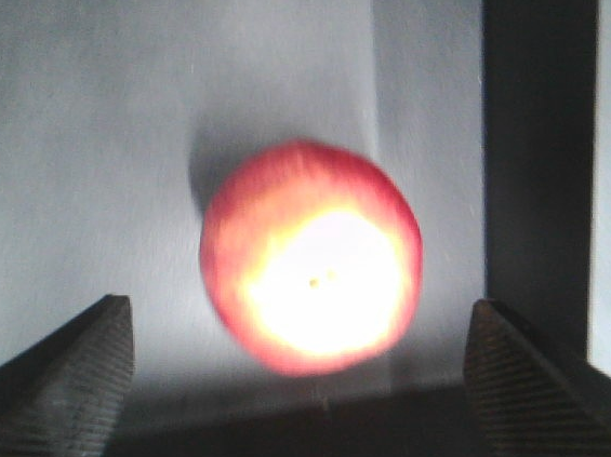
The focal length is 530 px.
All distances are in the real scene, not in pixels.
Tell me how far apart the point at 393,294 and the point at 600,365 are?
88mm

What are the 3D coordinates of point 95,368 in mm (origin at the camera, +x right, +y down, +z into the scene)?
(-38, 26, 100)

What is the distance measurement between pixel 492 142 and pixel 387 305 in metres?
0.093

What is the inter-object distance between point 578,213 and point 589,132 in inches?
1.15

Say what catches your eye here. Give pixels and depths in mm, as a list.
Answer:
- glossy round red apple [311,258]: 160 mm

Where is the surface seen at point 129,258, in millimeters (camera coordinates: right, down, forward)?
(-70, 12, 216)

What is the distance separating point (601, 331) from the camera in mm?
193

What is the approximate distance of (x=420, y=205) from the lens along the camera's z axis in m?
0.223

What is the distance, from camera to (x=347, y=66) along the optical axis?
204 mm

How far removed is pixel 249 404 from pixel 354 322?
0.098 m

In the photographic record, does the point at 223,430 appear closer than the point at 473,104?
No

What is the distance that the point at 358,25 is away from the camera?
0.201 meters

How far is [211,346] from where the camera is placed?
231 mm

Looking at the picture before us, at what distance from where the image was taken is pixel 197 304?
0.738 ft

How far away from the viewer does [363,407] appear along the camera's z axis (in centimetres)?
24.5

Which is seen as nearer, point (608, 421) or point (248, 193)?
point (608, 421)

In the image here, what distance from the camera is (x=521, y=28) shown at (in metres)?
0.198

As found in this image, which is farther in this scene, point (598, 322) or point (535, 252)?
point (535, 252)
